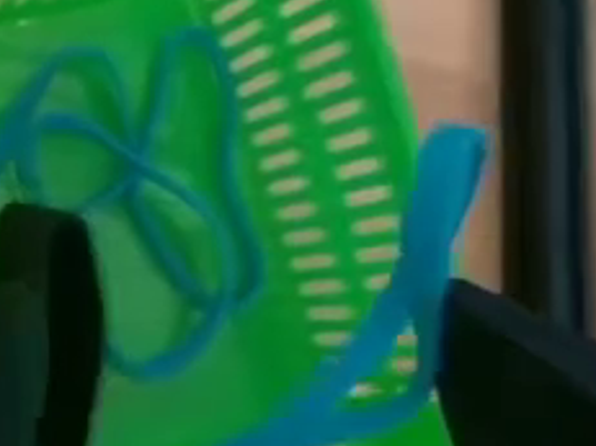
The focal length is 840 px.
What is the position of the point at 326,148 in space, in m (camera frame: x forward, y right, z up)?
(0.211, 0.006, 0.019)

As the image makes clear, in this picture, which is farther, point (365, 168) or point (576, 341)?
point (365, 168)

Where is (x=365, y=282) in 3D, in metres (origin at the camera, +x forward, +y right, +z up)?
(0.214, 0.016, -0.014)

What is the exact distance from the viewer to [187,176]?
0.221 metres

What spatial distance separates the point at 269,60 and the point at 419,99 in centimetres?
7.2

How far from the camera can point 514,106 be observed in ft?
0.939

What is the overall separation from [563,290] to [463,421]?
0.180m

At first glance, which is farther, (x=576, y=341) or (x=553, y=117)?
(x=553, y=117)

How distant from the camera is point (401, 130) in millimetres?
193

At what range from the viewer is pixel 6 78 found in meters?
0.197

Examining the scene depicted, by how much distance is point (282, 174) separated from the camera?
0.224 meters

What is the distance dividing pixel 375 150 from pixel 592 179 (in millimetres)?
112

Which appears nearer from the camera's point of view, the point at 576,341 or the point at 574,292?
the point at 576,341

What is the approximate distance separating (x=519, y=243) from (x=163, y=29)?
0.133 m

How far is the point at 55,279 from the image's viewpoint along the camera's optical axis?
6.89 inches

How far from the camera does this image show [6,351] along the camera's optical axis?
8.2 cm

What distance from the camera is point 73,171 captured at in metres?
0.205

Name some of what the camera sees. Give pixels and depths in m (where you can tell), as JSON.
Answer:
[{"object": "green basket", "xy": [122, 127], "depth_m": 0.213}, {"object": "blue rubber band", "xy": [122, 194]}]
